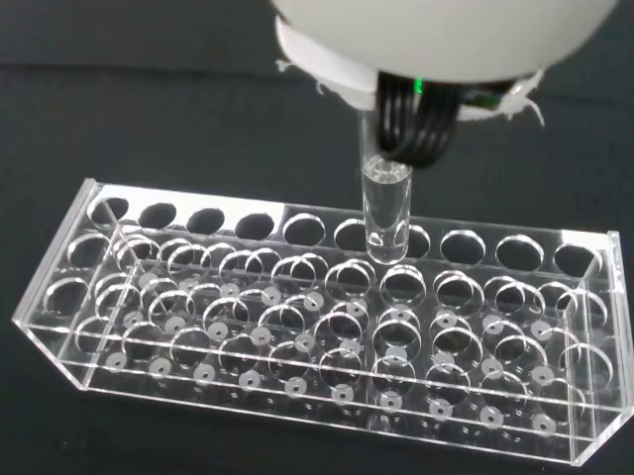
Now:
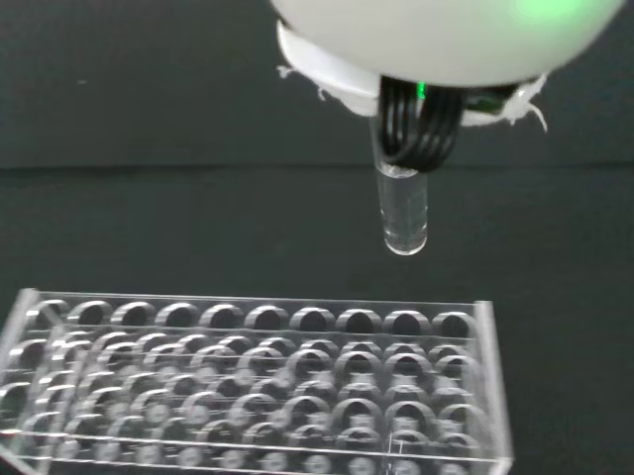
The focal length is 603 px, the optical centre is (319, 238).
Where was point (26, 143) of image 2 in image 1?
[84, 38]
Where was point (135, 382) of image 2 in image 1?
[195, 294]
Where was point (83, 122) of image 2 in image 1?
[145, 20]
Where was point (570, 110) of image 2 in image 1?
out of view
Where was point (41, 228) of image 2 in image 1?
[97, 126]
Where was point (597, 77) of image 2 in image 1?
out of view
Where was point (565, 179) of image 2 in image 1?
out of view
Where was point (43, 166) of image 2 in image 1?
[101, 63]
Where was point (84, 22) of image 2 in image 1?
out of view
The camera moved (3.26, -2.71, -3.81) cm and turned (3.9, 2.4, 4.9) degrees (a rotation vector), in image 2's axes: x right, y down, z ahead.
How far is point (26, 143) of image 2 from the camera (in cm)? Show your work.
Match in image 1: (84, 38)
Lens distortion: small
Without the rotation = (84, 38) rotated by (-3.9, -2.4, -4.9) degrees = (45, 101)
Shift in y = 101 - 143 = -42 px
Pixels from centre = 101 - 238 = -137 px
Depth = (focal length * move down - pixels from centre * move ahead) / shift = (603 * (-2.71) - (-137) * (-3.81)) / (-42) = (-1634.13 - 521.97) / (-42) = -2156.1 / (-42) = 51.3 cm
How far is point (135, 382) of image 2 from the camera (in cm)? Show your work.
Match in image 1: (195, 294)
Lens distortion: small
Without the rotation = (195, 294) rotated by (-3.9, -2.4, -4.9) degrees = (174, 348)
Shift in x = 174 - 135 = 39 px
Pixels from centre = 174 - 319 = -145 px
Depth = (focal length * move right - pixels from centre * move ahead) / shift = (603 * 3.26 - (-145) * (-3.81)) / 39 = (1965.78 - 552.45) / 39 = 1413.33 / 39 = 36.2 cm
